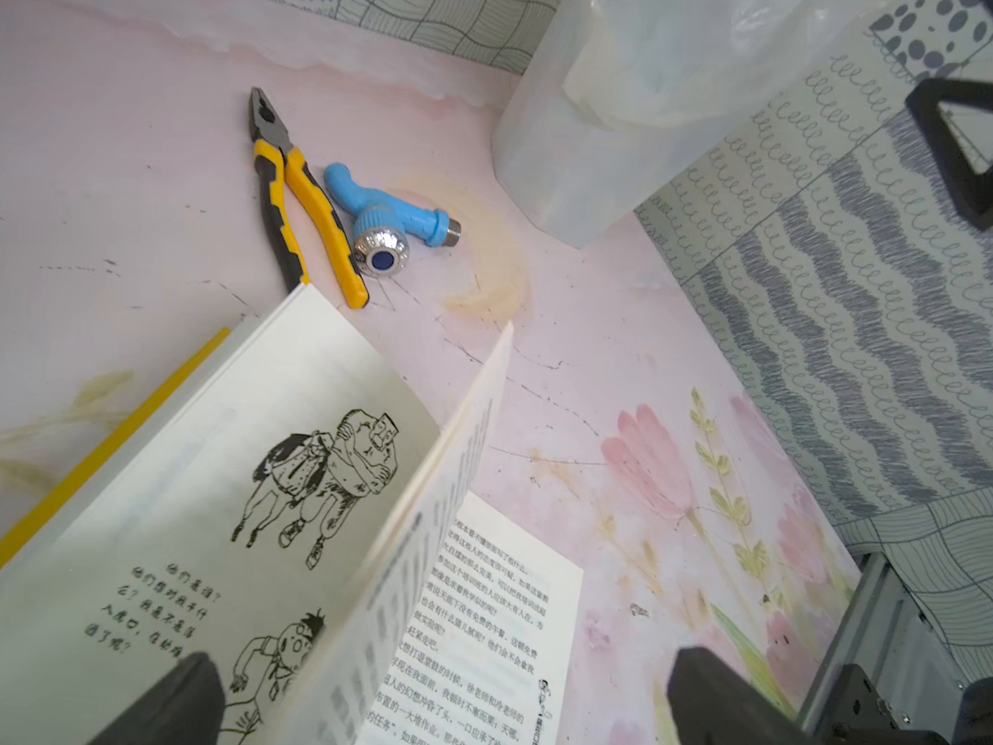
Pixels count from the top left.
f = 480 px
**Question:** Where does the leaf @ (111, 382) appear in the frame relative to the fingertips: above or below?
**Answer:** Above.

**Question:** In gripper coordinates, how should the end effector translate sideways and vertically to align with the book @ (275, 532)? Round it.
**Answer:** Left 3 in; down 1 in.

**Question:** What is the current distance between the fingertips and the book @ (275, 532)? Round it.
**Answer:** 4 in.

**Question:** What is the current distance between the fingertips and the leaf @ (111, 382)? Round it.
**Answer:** 8 in.

